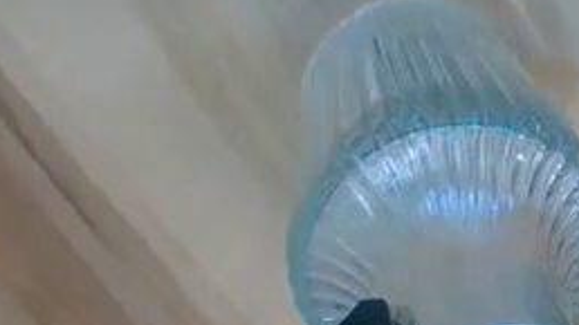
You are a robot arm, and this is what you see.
1. If I'm looking through this camera, how far away is the spot at (396, 153)? Tell me briefly.
Roughly 11.9 cm.
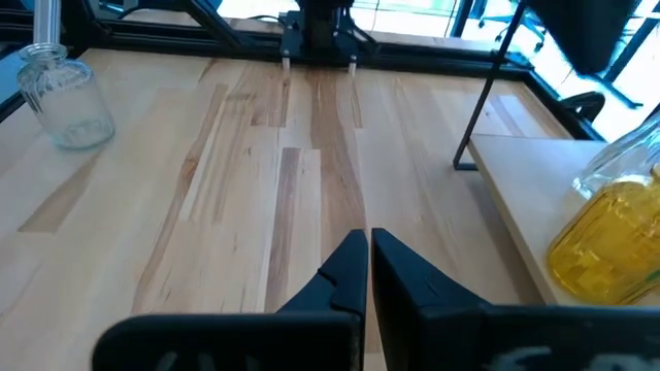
2. If I'm looking through this camera, how far away is the spot at (40, 59)? Tell me briefly.
Roughly 30.2 cm.
